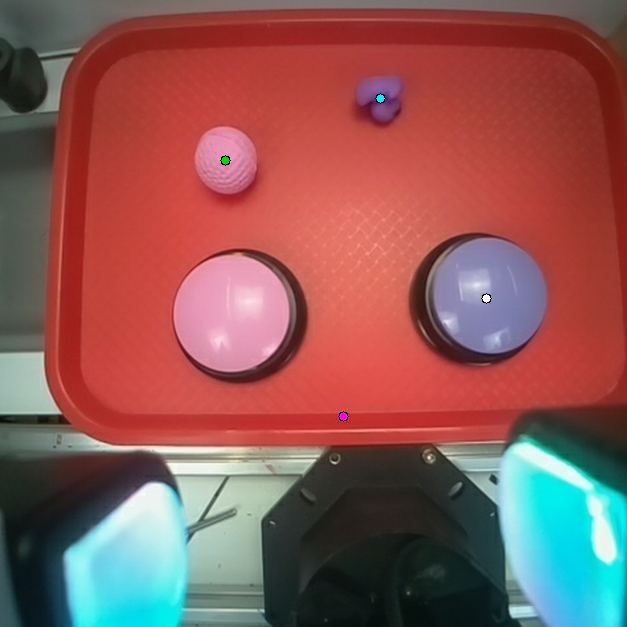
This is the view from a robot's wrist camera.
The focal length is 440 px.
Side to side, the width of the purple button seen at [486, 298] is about 0.076 m.
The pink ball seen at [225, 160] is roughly 0.040 m across.
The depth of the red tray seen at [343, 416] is 0.286 m.
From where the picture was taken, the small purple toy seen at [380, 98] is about 0.283 m away.
